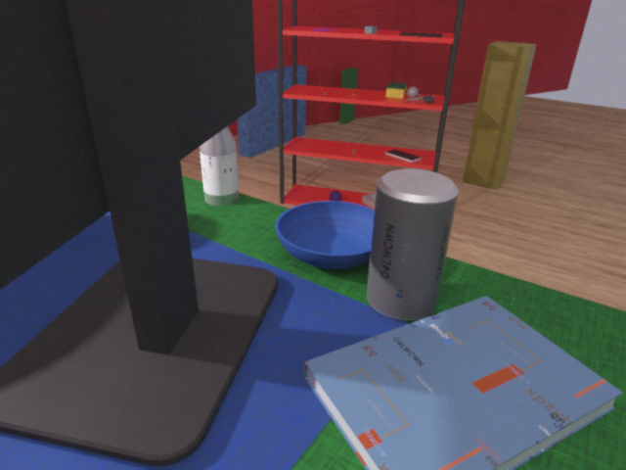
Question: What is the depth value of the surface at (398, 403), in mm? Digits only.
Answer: 312

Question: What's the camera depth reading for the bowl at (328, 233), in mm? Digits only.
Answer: 544

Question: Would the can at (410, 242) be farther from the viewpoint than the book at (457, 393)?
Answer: yes

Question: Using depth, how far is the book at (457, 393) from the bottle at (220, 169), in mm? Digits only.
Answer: 397

